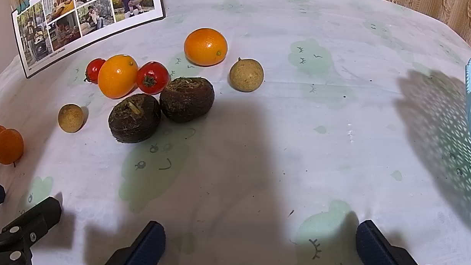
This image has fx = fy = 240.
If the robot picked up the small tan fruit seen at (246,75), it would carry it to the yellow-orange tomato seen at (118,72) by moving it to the left in the frame.
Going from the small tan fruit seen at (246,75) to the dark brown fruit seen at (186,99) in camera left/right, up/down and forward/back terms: 3.8 centimetres to the left, 2.3 centimetres down and 2.1 centimetres back.
